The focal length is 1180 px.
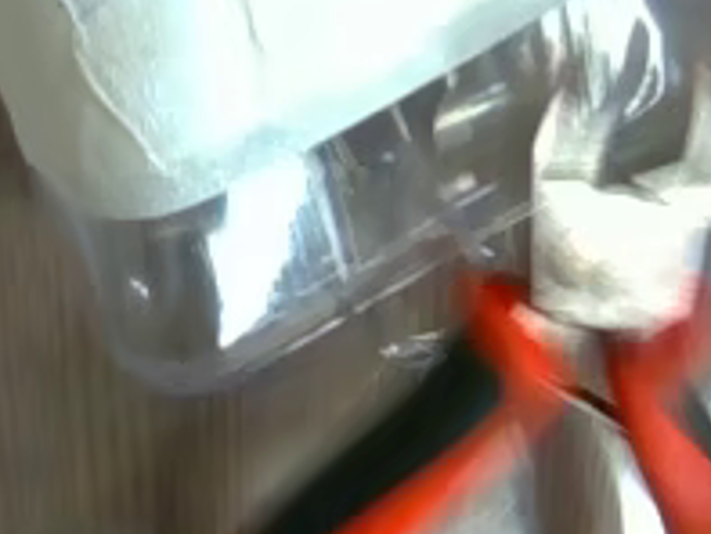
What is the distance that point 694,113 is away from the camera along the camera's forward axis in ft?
0.525

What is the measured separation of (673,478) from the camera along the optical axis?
170 millimetres

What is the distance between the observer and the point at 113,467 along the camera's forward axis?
0.496 ft

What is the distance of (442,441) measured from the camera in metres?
0.152

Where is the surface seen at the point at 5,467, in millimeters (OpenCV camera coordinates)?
(-45, 26, 146)

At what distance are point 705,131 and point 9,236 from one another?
0.294 ft

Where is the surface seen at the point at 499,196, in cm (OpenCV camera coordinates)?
(1.7, -0.9, 15.4)

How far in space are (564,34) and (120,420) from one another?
0.238ft

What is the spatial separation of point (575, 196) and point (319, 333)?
0.036 metres

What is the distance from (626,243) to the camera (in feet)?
0.517

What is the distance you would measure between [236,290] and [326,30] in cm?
5.7

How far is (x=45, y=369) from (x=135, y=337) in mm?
12

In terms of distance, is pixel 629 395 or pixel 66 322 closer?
pixel 66 322

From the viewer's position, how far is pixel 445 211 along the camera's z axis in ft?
0.500

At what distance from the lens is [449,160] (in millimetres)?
150

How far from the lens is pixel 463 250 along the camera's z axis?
155 millimetres

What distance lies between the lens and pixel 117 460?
151 mm

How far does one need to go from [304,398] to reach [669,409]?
48 millimetres

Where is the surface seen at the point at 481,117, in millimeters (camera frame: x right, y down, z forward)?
(15, -18, 149)

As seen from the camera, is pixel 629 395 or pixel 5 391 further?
pixel 629 395
